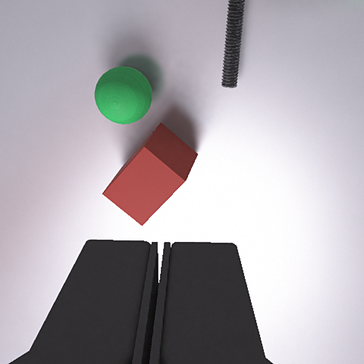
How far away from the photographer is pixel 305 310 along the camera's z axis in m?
0.395

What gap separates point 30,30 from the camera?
34.6 centimetres

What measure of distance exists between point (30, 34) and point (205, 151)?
0.439ft

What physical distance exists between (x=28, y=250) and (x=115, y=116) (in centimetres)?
15.7

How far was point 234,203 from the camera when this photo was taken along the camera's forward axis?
369mm

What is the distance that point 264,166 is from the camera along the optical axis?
35.3 cm

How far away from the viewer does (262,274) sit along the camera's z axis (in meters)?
0.389

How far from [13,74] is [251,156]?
0.542 feet

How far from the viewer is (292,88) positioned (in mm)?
327

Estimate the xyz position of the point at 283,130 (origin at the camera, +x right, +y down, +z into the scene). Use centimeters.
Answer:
(6.4, -3.2, 34.0)

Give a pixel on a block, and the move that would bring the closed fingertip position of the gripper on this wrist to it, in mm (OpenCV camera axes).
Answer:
(152, 174), offset (-15, -21, 243)

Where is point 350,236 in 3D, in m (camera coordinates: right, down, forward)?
(0.113, 0.037, 0.362)

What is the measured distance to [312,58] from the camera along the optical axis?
0.317 meters

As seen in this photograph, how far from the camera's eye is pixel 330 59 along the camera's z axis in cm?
31.6

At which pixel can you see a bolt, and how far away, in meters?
[233,43], 0.312 meters

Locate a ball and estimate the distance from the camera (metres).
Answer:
(123,95), 0.316 metres
